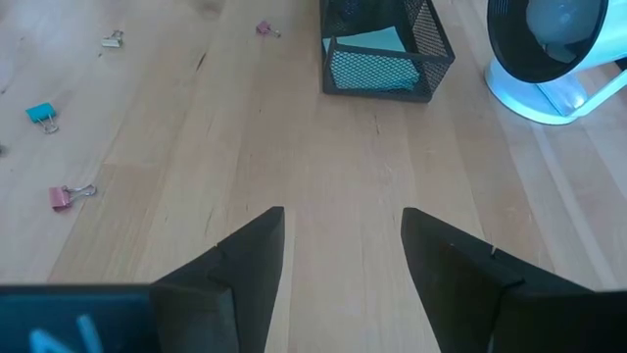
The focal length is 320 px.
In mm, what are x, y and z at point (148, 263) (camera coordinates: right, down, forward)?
(-100, 54, 194)

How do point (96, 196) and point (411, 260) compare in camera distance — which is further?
point (96, 196)

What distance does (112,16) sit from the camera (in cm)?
31.8

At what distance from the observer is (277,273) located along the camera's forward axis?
0.302 feet

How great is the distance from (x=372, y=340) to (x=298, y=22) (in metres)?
0.317

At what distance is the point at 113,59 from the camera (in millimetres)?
286

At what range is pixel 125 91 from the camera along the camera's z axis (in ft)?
0.877

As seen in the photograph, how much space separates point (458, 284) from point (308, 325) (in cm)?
13.6

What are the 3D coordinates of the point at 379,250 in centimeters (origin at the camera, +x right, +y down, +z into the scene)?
(4.6, 5.2, 21.8)

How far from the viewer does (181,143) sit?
24.5 centimetres

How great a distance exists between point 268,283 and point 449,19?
42.2cm

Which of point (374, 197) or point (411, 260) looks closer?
point (411, 260)

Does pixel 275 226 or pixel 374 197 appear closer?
pixel 275 226

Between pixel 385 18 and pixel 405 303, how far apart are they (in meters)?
0.302

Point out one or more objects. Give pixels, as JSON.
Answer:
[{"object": "mesh walls", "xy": [382, 71]}]

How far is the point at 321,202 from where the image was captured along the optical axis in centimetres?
23.3

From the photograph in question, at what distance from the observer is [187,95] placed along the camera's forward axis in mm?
273

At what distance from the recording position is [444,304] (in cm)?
7.9
